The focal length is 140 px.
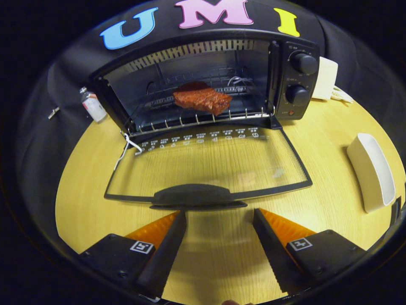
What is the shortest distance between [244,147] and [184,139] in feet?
0.349

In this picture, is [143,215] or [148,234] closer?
[148,234]

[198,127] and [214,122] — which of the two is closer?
[214,122]

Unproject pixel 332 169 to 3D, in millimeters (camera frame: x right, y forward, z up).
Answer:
(209, 149, -28)

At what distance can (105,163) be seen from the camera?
268 mm

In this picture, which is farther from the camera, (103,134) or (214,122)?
(103,134)

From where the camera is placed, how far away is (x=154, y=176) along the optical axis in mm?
210

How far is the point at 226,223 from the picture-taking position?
145 millimetres

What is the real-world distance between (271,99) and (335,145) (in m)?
0.169

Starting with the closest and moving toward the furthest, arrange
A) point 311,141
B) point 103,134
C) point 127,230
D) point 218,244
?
point 218,244 < point 127,230 < point 311,141 < point 103,134

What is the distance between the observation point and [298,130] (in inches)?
8.45

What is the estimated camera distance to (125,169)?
23.1cm

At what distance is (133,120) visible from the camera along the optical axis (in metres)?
0.232

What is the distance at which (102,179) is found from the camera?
239mm

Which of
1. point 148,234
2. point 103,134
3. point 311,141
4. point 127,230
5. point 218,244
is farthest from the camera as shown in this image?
point 103,134

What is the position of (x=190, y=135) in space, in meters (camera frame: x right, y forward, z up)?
(-0.022, 0.248, 0.035)

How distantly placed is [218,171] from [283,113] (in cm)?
14.9

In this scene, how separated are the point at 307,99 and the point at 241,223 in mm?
220

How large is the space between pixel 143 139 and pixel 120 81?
135 millimetres

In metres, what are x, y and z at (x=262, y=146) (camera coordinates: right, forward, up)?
(0.093, 0.206, 0.013)

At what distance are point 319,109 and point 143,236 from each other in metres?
0.432

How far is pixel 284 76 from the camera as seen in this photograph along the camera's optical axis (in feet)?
0.433

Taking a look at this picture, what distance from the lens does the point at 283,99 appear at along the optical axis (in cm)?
16.5
